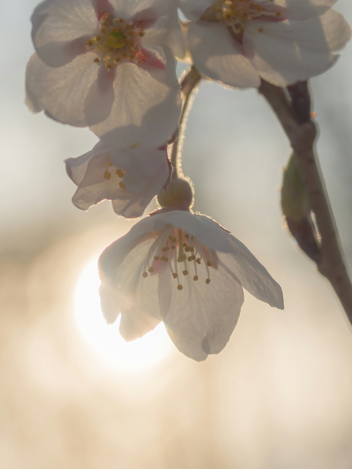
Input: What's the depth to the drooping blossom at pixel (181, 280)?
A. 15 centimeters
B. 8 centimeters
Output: B.
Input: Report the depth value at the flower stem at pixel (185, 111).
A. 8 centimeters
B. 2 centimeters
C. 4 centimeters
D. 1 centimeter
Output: A.
